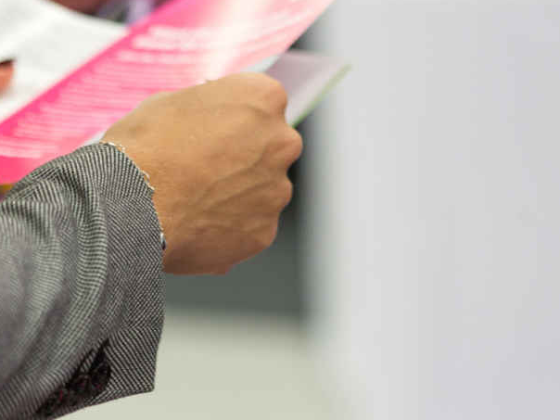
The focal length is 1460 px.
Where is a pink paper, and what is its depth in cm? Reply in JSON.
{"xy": [159, 61], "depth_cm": 77.2}
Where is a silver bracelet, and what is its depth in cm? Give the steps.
Position in the image: (144, 177)
Edges: (115, 142), (165, 248)
Size in pixels = √((165 - 115)² + (248 - 142)²) = 117 px
True size ≈ 5.3 cm
Depth = focal length · true size / size in pixels = 1460 · 5.3 / 117 = 66.1 cm
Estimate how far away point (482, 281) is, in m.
1.228
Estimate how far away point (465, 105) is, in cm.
120.8
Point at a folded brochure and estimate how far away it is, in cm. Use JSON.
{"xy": [118, 61], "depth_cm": 78.8}
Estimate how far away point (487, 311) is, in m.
1.230
